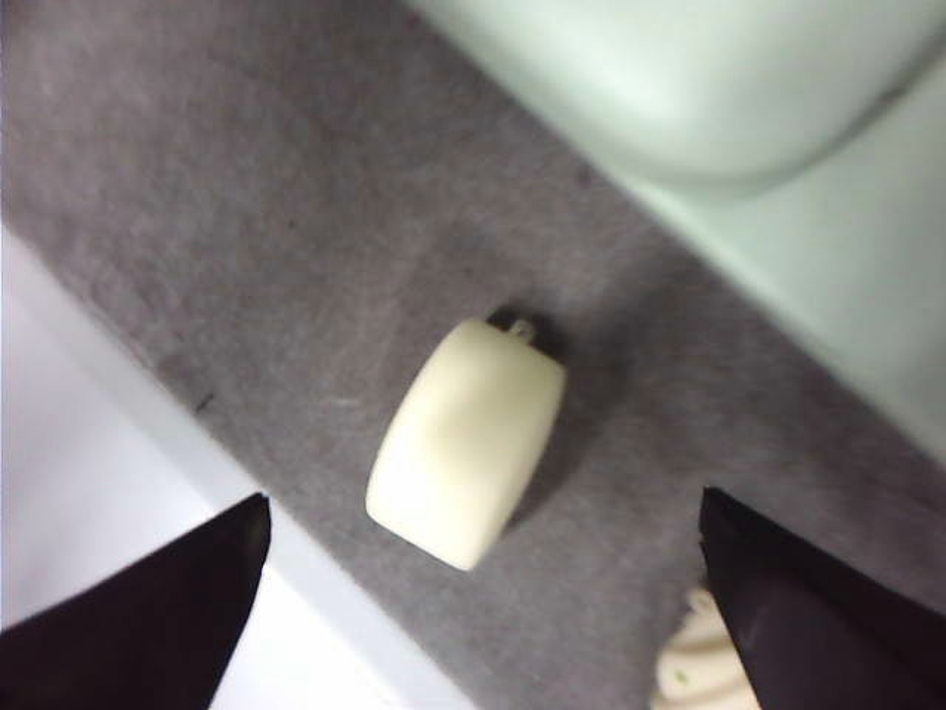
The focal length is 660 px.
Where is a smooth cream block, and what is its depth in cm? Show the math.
Position in the image: (470, 425)
Edge pixels: (410, 541), (522, 339)
Size in the image = √((522 − 410)² + (541 − 339)²) = 231 px
True size ≈ 6.0 cm
Distance from the camera = focal length × true size ÷ size in the image = 660 × 6.0 ÷ 231 = 17.1 cm
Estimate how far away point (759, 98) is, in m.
0.098
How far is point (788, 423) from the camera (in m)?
0.178
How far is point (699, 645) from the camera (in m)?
0.174
